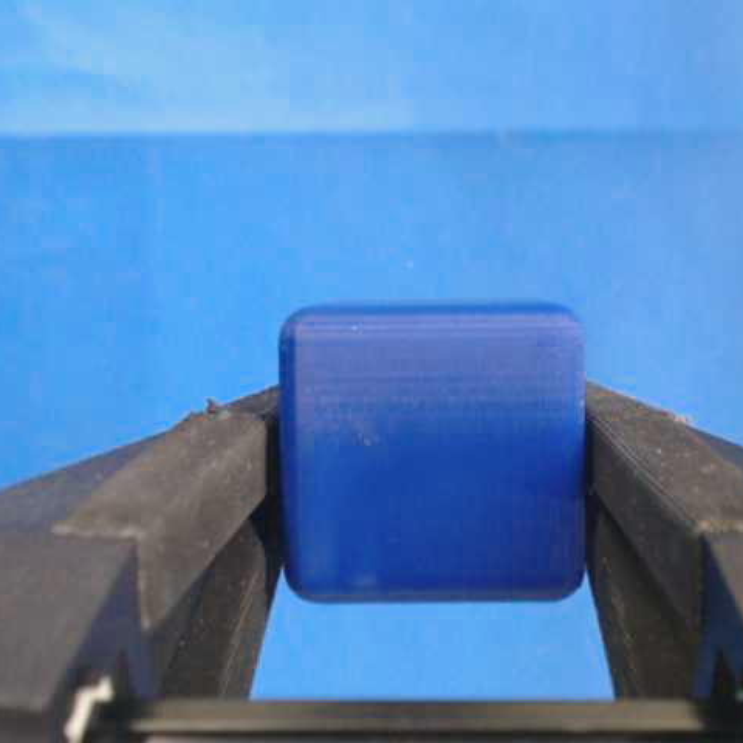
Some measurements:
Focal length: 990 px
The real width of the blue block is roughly 4 cm.
